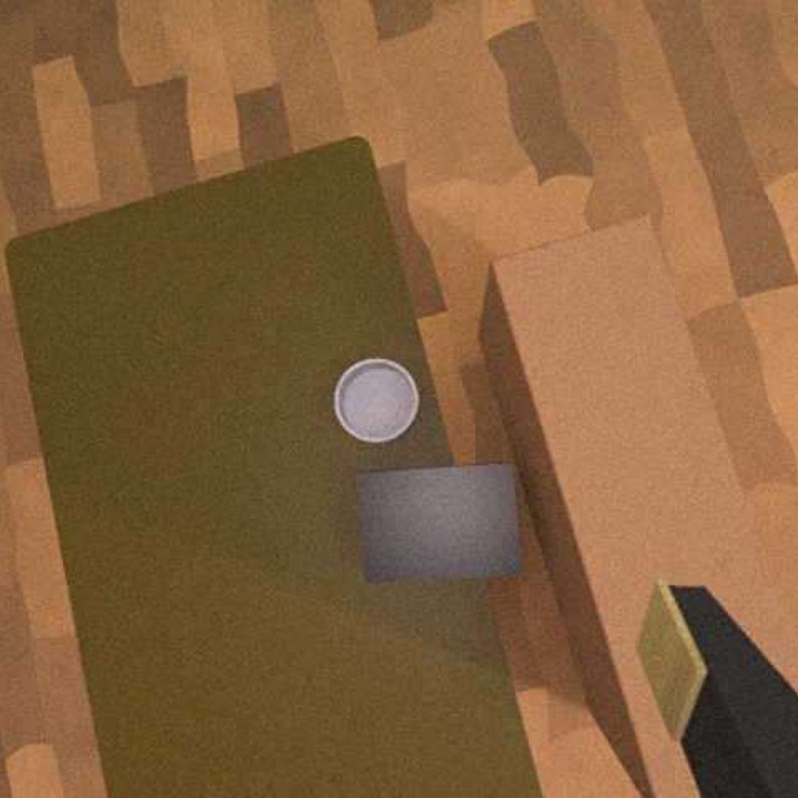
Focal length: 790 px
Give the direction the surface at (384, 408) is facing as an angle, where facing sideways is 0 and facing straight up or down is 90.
90 degrees
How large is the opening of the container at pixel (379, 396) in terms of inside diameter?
1.7 inches
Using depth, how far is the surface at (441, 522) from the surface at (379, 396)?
3.8 inches
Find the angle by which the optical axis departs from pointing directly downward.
7 degrees
